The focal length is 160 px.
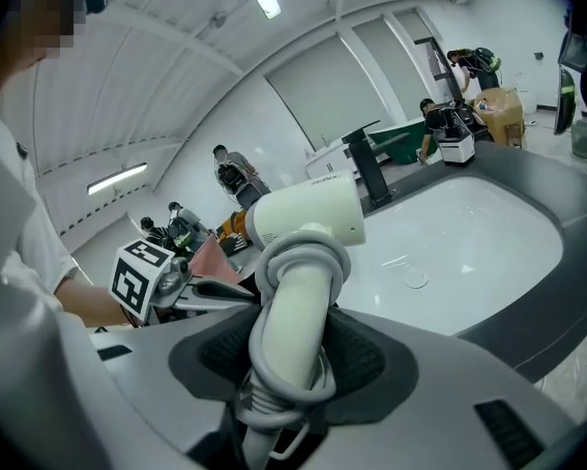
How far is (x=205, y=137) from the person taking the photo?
2.712 m

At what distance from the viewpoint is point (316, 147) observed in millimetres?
2649

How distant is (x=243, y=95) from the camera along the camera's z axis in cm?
222.8

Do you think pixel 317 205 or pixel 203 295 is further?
pixel 203 295

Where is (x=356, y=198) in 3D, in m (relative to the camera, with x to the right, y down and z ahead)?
(0.049, -0.028, 0.114)

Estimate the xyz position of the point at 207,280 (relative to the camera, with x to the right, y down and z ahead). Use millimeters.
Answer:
(-136, 72, 227)

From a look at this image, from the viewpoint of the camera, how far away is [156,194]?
3.623 m

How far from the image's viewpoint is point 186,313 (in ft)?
0.528

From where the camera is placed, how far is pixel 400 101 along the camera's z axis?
1888 mm

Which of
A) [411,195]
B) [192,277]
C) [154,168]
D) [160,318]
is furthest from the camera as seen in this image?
[154,168]

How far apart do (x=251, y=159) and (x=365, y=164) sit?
3048 millimetres

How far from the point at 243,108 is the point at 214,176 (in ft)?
5.125

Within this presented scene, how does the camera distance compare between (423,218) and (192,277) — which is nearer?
(192,277)

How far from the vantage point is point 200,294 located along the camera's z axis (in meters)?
0.185

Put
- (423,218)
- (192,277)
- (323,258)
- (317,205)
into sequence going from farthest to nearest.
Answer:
(423,218) → (192,277) → (317,205) → (323,258)

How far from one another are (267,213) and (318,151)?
281.0 centimetres

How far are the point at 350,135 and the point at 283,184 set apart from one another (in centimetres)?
287.8

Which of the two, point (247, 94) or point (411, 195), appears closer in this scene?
point (411, 195)

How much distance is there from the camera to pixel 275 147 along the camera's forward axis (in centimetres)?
269.6

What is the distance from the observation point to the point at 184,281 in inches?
7.76

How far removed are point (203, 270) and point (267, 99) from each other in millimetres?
2928

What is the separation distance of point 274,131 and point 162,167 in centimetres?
299.7

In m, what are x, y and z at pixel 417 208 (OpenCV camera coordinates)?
(0.275, -0.057, 0.294)
